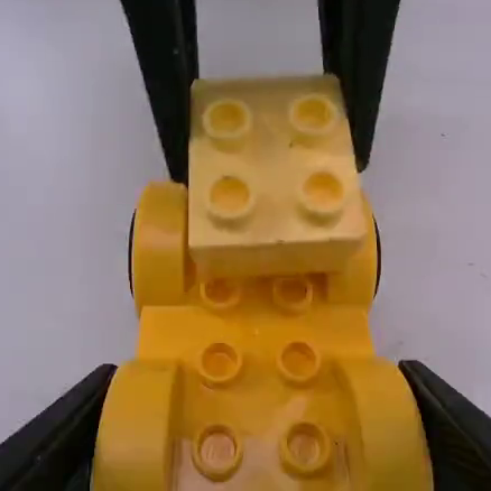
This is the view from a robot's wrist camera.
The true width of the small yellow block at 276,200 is 0.032 meters.
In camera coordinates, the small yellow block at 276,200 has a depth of 0.083 meters.
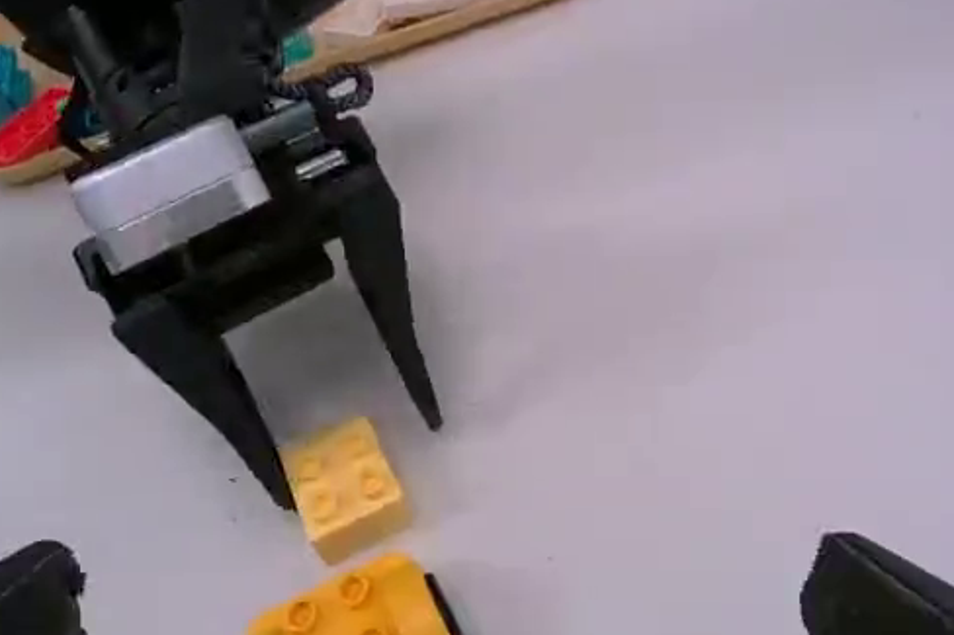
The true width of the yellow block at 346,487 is 0.031 meters.
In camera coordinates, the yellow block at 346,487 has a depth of 0.245 meters.
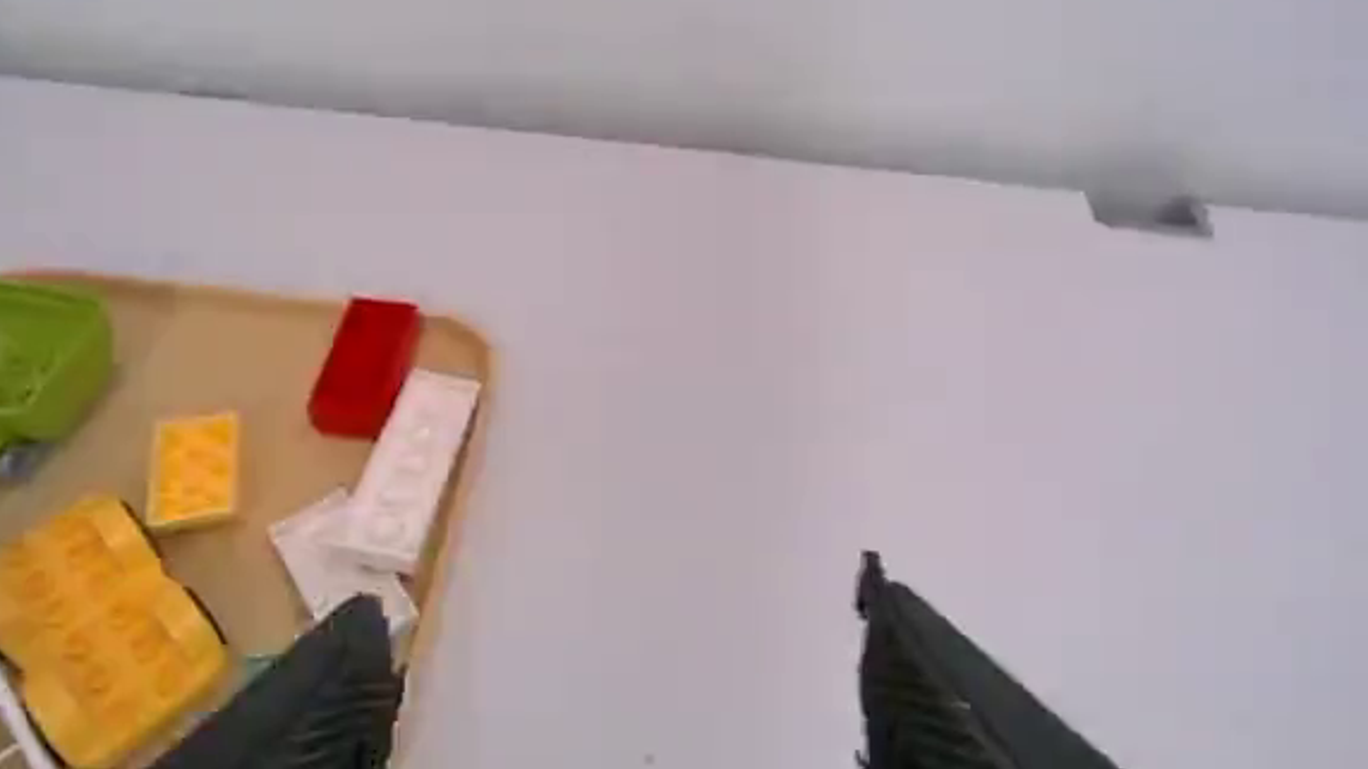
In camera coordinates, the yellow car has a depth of 0.322 meters.
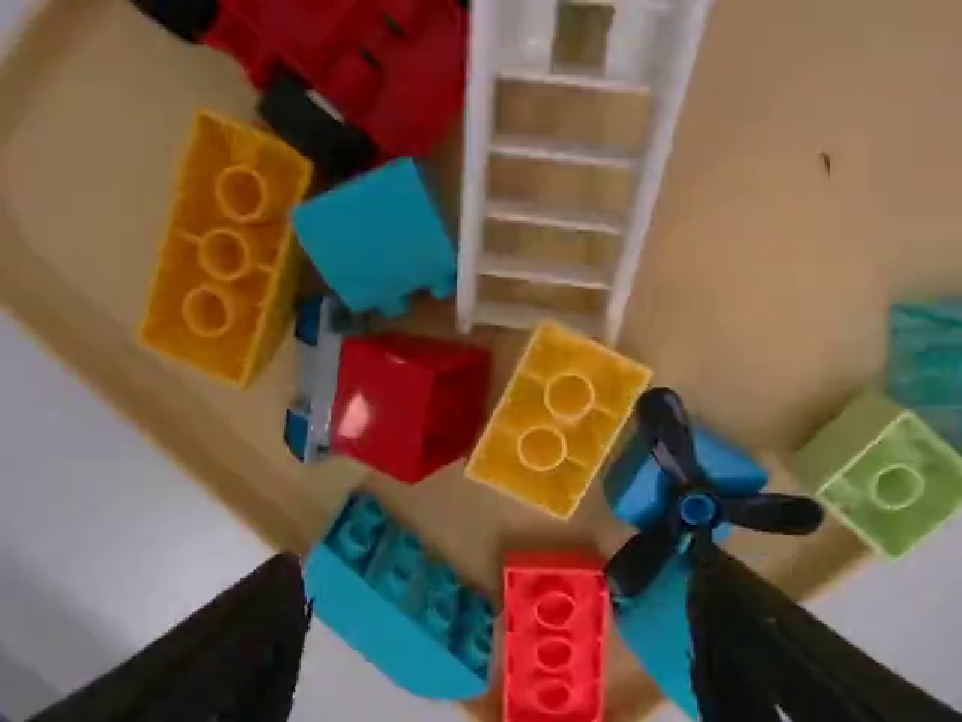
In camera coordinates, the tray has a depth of 0.160 meters.
